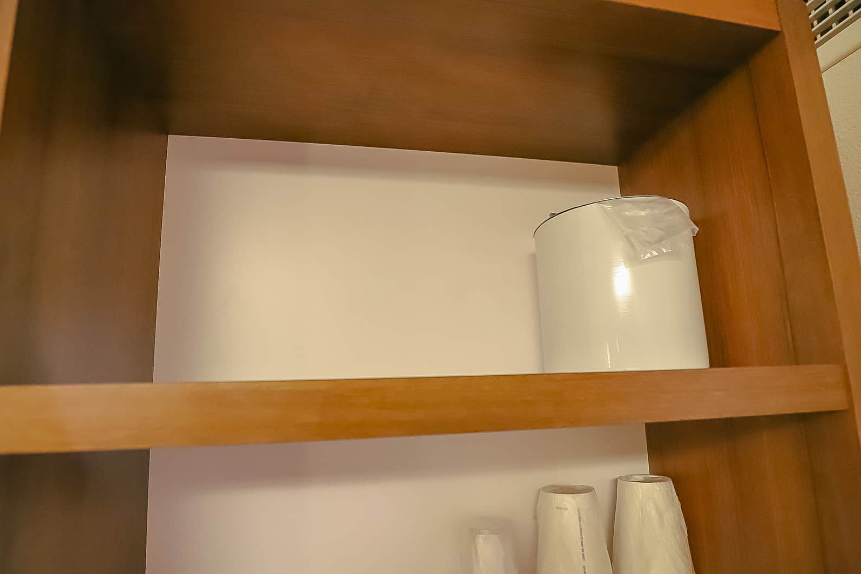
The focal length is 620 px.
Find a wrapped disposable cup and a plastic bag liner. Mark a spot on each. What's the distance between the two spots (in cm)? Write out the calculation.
Wrapped disposable cup: pixel (573, 565), depth ≈ 57.1 cm
Plastic bag liner: pixel (652, 223), depth ≈ 55.4 cm
Offset in the image plane ≈ 31.8 cm
Depth offset = 57.1 - 55.4 = 1.7 cm
Total distance = √(offset in the image plane² + depth offset²) = √(31.8² + 1.7²) = 31.8 cm
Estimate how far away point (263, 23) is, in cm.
51.1
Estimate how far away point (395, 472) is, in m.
0.641
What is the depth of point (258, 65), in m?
0.558
